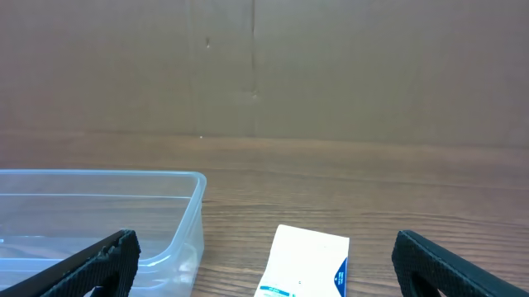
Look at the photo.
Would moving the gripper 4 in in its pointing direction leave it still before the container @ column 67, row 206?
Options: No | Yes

Yes

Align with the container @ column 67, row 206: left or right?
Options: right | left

left

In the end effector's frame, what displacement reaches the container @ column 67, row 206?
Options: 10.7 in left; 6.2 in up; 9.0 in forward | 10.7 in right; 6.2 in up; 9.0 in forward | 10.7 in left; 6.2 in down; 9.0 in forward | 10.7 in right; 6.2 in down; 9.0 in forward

10.7 in left; 6.2 in down; 9.0 in forward

